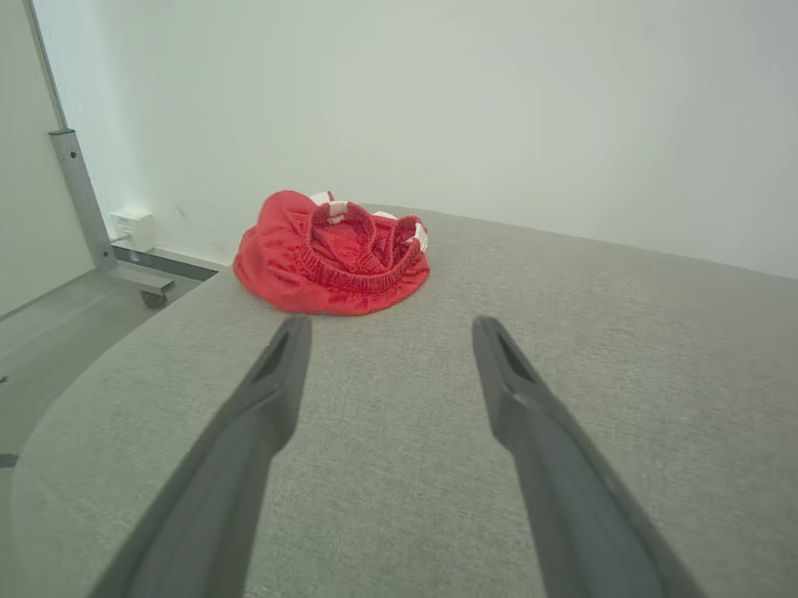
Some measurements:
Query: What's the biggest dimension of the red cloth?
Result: 6.7 in
